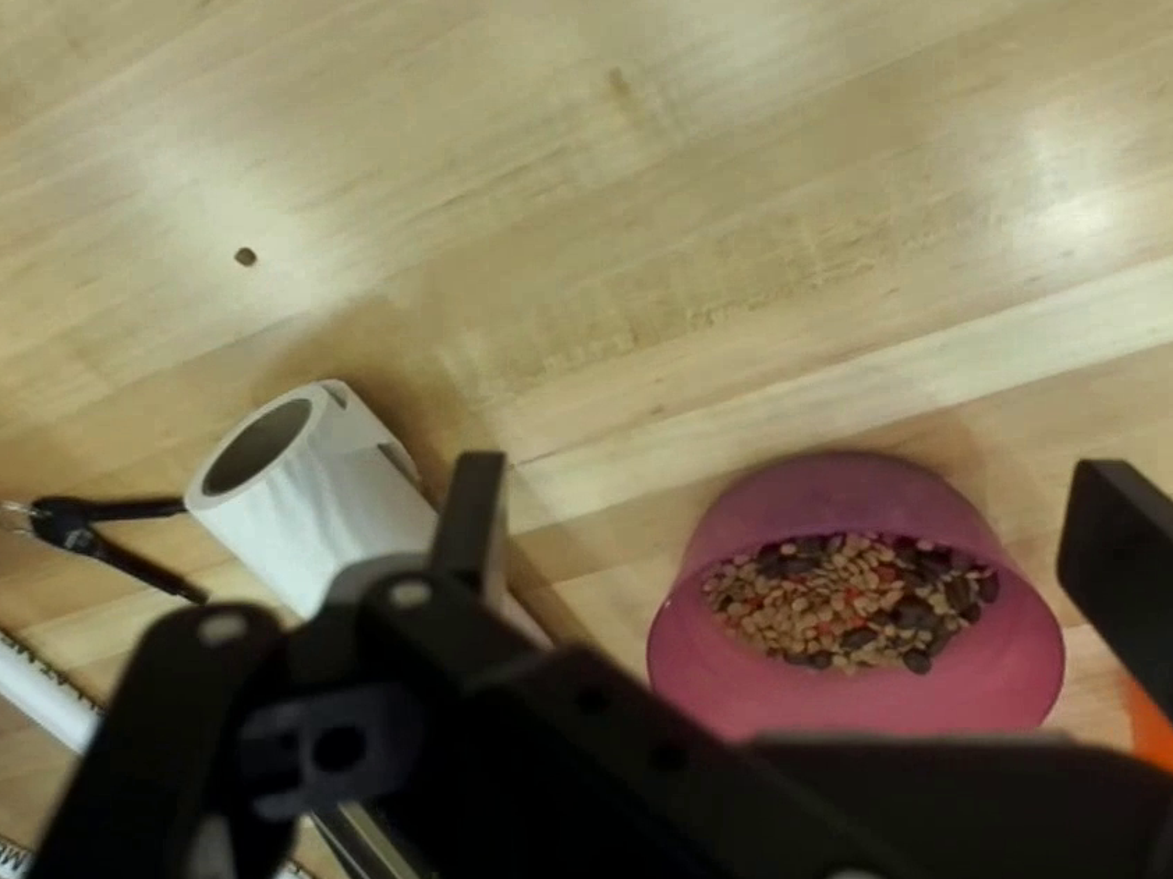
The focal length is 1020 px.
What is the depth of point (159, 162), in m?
0.280
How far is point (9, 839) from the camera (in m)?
0.527
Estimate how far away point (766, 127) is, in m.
0.254
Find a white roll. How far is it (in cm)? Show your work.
Pixel: (322, 481)
Opposite edges: (246, 566), (392, 434)
Size in pixels = √((392 − 246)² + (566 − 434)²) = 197 px
Real size ≈ 5.5 cm
Distance = focal length × real size / size in pixels = 1020 × 5.5 / 197 = 28.5 cm
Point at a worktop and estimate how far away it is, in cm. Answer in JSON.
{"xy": [684, 201], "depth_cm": 26.9}
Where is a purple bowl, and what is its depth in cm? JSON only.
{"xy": [851, 702], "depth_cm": 34.2}
